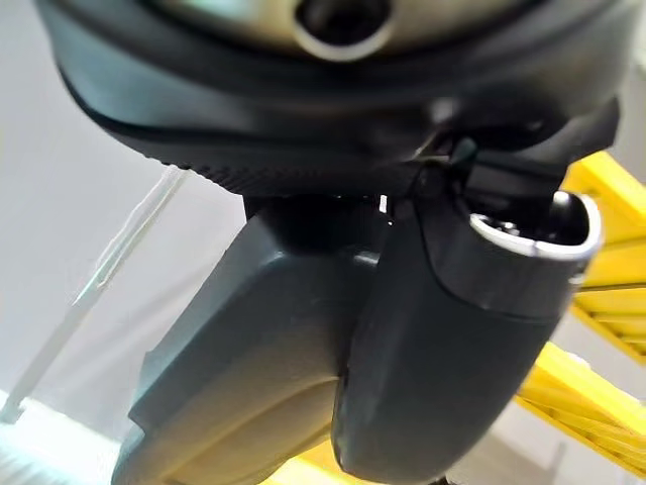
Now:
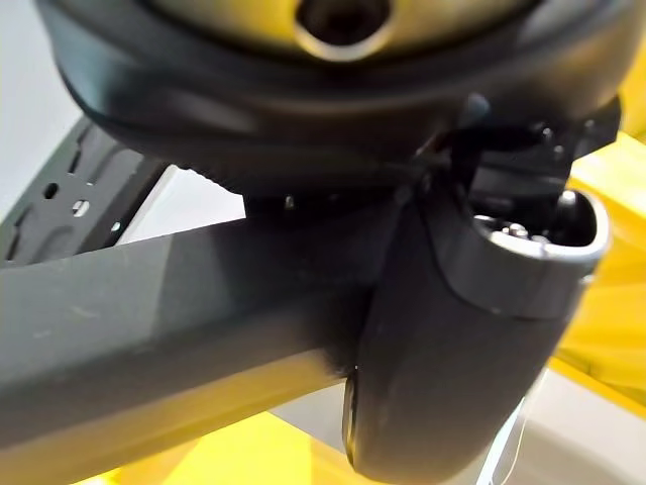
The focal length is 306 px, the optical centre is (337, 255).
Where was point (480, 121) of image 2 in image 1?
on the gripper
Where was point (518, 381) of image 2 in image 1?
on the gripper
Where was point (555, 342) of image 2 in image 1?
on the gripper
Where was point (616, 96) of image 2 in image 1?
on the gripper
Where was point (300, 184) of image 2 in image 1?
on the gripper
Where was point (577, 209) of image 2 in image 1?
on the gripper
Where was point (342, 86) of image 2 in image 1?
on the gripper
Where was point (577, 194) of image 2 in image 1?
on the gripper
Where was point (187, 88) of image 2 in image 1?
on the gripper
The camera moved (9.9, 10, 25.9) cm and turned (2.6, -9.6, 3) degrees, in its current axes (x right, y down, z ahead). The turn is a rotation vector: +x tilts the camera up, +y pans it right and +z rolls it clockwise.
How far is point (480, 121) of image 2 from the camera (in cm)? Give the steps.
Match in image 1: it moves with the camera, so can't triangulate
Estimated depth ≈ 5.1 cm
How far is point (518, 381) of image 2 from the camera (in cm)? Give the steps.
Match in image 1: it moves with the camera, so can't triangulate
Estimated depth ≈ 6.8 cm
